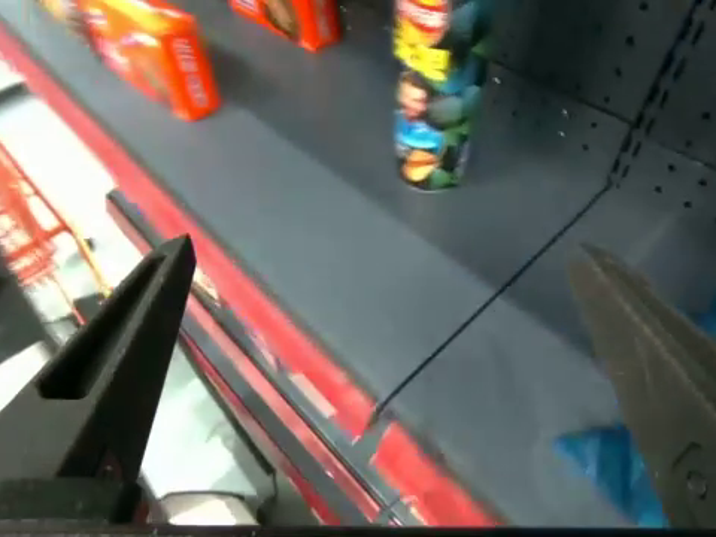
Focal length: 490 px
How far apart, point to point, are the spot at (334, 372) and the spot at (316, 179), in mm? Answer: About 192 millimetres.
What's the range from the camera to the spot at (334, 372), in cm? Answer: About 35.5 centimetres.
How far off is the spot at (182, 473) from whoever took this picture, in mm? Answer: About 1161 millimetres.
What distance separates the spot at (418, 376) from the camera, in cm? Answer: About 34.2 centimetres.
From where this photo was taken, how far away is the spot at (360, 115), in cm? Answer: About 50.7 centimetres.
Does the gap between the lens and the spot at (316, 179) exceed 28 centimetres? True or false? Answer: True.
